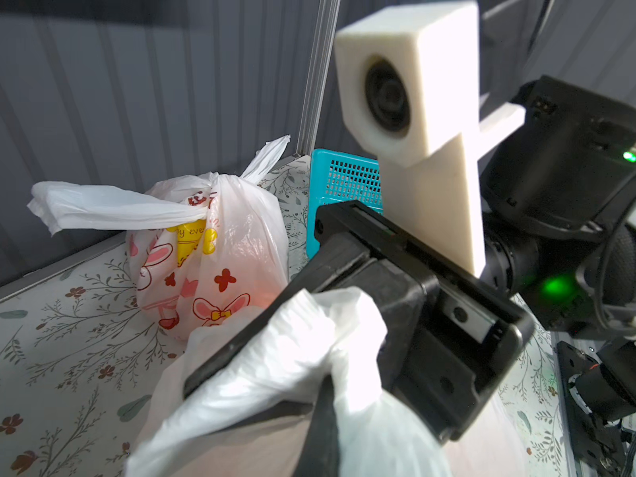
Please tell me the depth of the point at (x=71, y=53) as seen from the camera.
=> 33.3 centimeters
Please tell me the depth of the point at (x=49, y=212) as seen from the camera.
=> 19.5 centimeters
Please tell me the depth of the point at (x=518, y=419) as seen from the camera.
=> 36.6 centimeters
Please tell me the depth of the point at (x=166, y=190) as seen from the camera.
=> 33.5 centimeters
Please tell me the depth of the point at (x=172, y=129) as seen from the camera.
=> 47.7 centimeters
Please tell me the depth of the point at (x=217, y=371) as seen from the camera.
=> 8.6 centimeters
